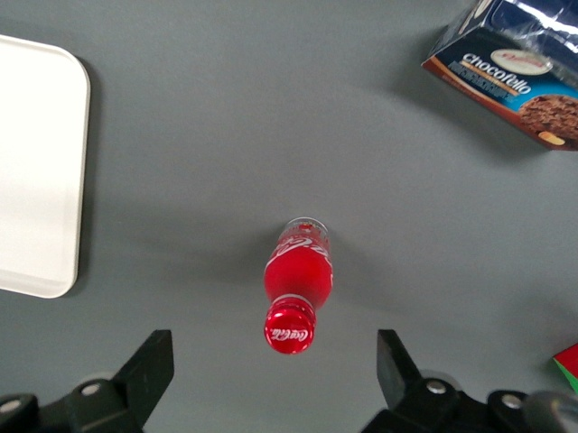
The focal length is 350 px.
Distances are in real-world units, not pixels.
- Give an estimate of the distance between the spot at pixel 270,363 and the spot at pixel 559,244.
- 33.8 cm or so.
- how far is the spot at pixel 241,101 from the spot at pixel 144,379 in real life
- Somewhere around 28.8 cm.
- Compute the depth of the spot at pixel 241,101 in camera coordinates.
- Roughly 34.7 cm.
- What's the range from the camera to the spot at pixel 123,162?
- About 36.5 cm.
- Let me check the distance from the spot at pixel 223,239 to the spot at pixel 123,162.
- Somewhere around 13.3 cm.
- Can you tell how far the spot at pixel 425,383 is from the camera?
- Maybe 9.7 cm.
